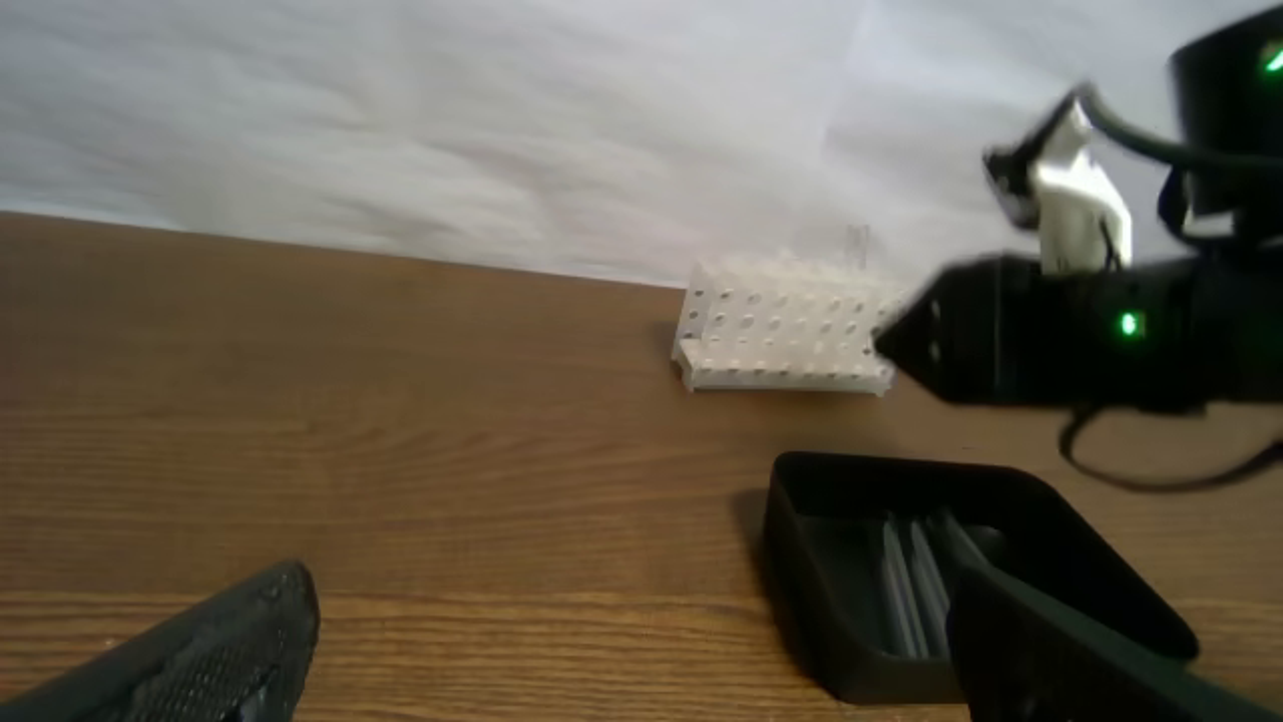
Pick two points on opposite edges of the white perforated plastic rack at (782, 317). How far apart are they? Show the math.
Physical span ≈ 9.9 cm
Edges: (789, 388), (792, 261)
Span in pixels = √((792 - 789)² + (388 - 261)²) = 127 px
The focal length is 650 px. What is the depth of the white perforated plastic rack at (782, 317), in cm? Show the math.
Distance from the camera = focal length · physical span / span in pixels = 650 · 9.9 / 127 = 50.7 cm
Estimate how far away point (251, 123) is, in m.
0.529
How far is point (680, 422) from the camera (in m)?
0.462
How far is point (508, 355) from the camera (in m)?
0.495
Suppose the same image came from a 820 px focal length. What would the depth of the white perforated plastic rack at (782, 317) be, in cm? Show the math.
Distance from the camera = focal length · physical span / span in pixels = 820 · 9.9 / 127 = 63.9 cm
